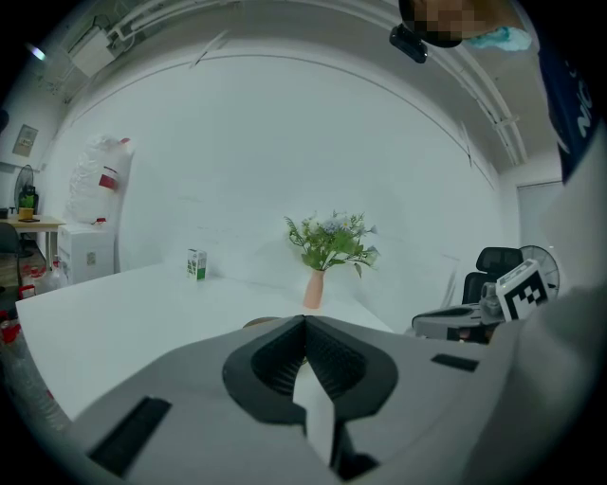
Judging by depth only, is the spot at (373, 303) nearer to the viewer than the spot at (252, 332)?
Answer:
No.
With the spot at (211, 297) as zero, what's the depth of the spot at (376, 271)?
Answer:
About 28.0 cm.
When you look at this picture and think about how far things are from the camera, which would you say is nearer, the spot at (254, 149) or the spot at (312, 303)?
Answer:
The spot at (312, 303).
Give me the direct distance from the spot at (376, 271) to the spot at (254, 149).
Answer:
About 80.1 cm.
